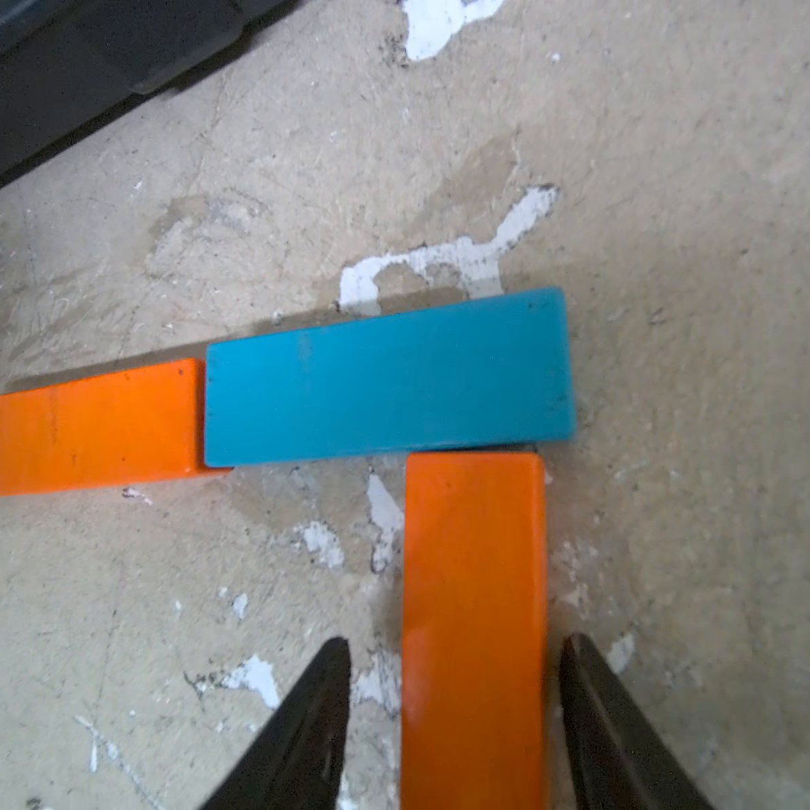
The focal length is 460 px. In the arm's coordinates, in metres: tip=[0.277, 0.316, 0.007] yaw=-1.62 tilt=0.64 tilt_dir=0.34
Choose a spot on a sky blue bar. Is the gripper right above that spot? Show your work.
Sky blue bar: at (445, 378)
Going straight down, the gripper lands at: (454, 664)
Offset right in the picture ≈ -0.001 m
Offset up in the picture ≈ 0.056 m
Picture right, in the arm's axes = (cos(yaw), sin(yaw)) = (cos(-1.62), sin(-1.62)) = (-0.049, -0.999)
Picture up, in the arm's axes = (-sin(yaw), cos(yaw)) = (0.999, -0.049)
Move = offset right · picture right + offset up · picture up = -0.001 · (-0.049, -0.999) + 0.056 · (0.999, -0.049) = (0.056, -0.002) m
Target = tip + move = (0.277, 0.316) + (0.056, -0.002) = (0.333, 0.314) m
Distance to move = √(0.056² + (-0.002)²) = 0.056 m
Lined up (within 0.02 m)? 0.056 ≥ 0.02, so no
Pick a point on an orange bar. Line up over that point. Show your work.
Orange bar: at (476, 496)
Going straight down, the gripper lands at: (454, 664)
Offset right in the picture ≈ 0.006 m
Offset up in the picture ≈ 0.032 m
Picture right, in the arm's axes = (cos(yaw), sin(yaw)) = (cos(-1.62), sin(-1.62)) = (-0.049, -0.999)
Picture up, in the arm's axes = (-sin(yaw), cos(yaw)) = (0.999, -0.049)
Move = offset right · picture right + offset up · picture up = 0.006 · (-0.049, -0.999) + 0.032 · (0.999, -0.049) = (0.032, -0.008) m
Target = tip + move = (0.277, 0.316) + (0.032, -0.008) = (0.309, 0.308) m
Distance to move = √(0.032² + (-0.008)²) = 0.033 m
Lined up already (within 0.02 m)? 0.033 ≥ 0.02, so no
